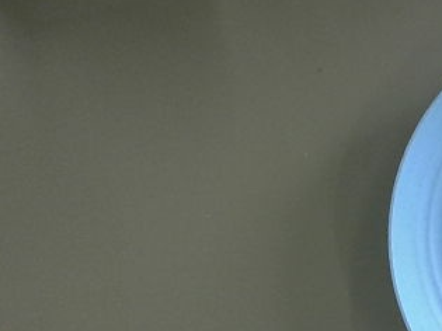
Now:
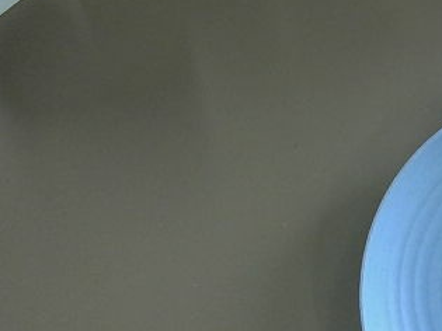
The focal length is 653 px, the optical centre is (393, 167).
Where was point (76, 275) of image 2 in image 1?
[80, 203]
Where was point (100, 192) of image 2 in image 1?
[106, 114]
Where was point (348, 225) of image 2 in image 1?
[375, 158]
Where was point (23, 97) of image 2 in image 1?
[22, 8]
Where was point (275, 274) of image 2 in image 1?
[295, 208]
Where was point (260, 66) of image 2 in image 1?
out of view
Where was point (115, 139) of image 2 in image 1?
[124, 57]
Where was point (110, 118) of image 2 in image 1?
[118, 34]
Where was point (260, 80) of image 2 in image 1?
out of view
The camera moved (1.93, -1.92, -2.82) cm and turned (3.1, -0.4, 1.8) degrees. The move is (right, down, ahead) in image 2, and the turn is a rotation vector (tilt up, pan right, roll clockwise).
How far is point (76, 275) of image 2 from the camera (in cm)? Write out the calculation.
Same point in image 1: (80, 203)
Lens distortion: small
Corrected for the turn = (80, 203) rotated by (-3.1, 0.4, -1.8) degrees = (86, 248)
Shift in y = 248 - 275 = -27 px
Pixels from centre = 248 - 167 = 81 px
Depth = (focal length * move down - pixels from centre * move ahead) / shift = (653 * (-1.92) - 81 * (-2.82)) / (-27) = (-1253.76 - (-228.42)) / (-27) = -1025.34 / (-27) = 38.0 cm
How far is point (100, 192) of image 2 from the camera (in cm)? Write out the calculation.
Same point in image 1: (106, 114)
Lens distortion: small
Corrected for the turn = (106, 114) rotated by (-3.1, 0.4, -1.8) degrees = (111, 158)
Shift in y = 158 - 192 = -34 px
Pixels from centre = 158 - 167 = -9 px
Depth = (focal length * move down - pixels from centre * move ahead) / shift = (653 * (-1.92) - (-9) * (-2.82)) / (-34) = (-1253.76 - 25.38) / (-34) = -1279.14 / (-34) = 37.6 cm
